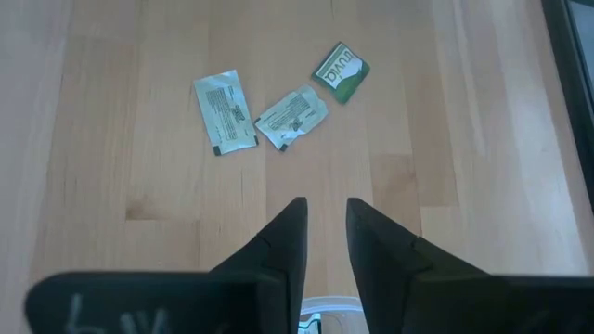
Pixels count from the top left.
### Is the breadth of the green sachet at column 341, row 72 smaller than 75mm?
Yes.

